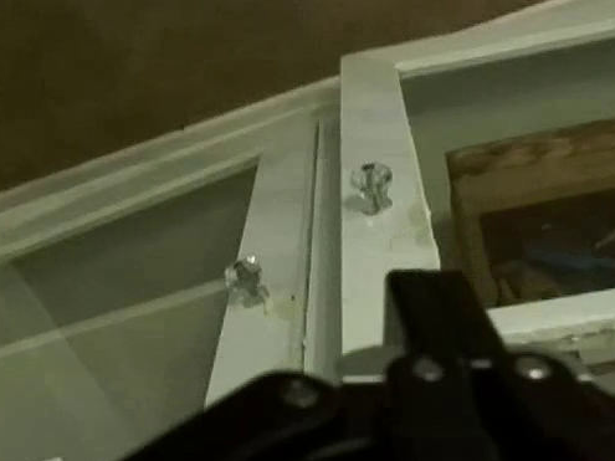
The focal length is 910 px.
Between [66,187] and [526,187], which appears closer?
[526,187]

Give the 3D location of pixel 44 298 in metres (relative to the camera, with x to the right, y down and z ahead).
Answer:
(-0.271, 0.070, 0.929)

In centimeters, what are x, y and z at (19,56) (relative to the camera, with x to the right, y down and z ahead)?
(-37.2, -22.5, 115.8)

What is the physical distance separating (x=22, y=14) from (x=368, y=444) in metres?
1.114

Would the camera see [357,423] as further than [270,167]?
No

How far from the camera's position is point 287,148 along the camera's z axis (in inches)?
37.88

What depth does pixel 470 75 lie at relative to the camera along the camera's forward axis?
39.21 inches

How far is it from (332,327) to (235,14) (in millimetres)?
618

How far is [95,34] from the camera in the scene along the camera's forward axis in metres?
1.140

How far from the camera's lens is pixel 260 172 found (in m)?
0.925

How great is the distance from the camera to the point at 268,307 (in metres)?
0.658

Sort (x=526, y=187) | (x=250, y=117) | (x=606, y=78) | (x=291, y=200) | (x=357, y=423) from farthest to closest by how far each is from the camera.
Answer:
(x=250, y=117) → (x=606, y=78) → (x=291, y=200) → (x=526, y=187) → (x=357, y=423)

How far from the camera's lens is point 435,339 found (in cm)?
13.9

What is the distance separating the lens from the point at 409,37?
3.698 feet

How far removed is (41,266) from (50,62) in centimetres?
29.5

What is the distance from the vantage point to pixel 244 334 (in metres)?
0.634

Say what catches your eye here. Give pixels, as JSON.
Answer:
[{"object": "ajar door", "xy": [382, 246]}]

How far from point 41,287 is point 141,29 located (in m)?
0.367
